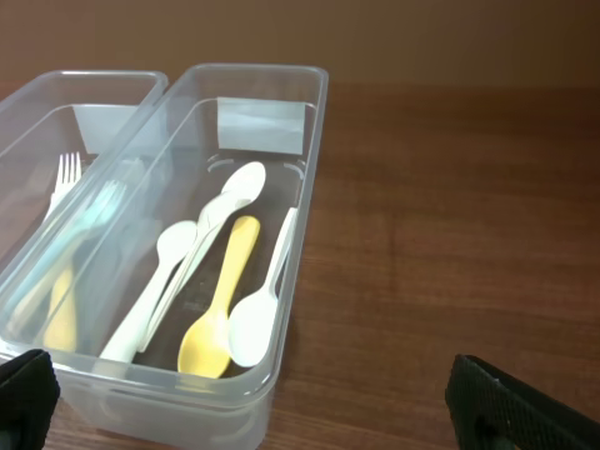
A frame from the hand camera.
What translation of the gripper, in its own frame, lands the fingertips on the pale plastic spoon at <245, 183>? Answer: 0.8 centimetres to the left, 5.3 centimetres down, 29.1 centimetres forward.
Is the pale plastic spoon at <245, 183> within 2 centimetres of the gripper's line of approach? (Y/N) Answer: N.
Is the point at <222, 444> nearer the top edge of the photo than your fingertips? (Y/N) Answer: N.
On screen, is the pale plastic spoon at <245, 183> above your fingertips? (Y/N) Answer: Y.
